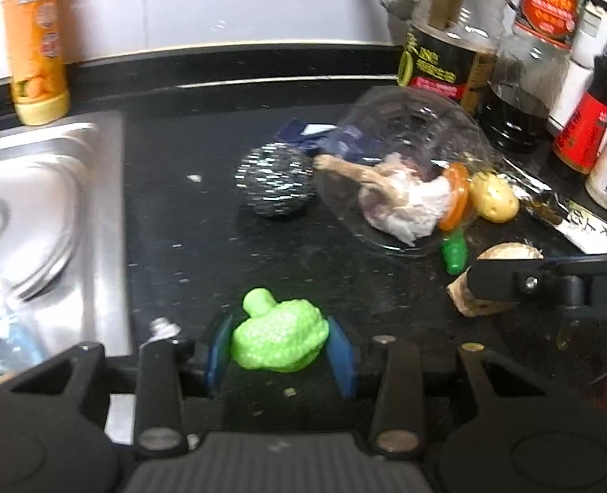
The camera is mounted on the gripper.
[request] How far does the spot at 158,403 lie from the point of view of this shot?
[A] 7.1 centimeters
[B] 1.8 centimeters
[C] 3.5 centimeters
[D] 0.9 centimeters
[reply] [A]
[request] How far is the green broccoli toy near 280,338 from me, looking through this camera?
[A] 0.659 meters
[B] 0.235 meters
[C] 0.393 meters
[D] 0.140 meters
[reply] [D]
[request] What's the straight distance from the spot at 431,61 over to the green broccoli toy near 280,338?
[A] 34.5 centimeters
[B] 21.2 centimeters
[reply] [A]
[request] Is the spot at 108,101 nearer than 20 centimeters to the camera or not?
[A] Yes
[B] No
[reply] [B]
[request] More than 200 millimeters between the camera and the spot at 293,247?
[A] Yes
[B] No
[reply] [A]
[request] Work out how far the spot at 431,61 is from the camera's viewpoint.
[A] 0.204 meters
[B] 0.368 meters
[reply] [B]
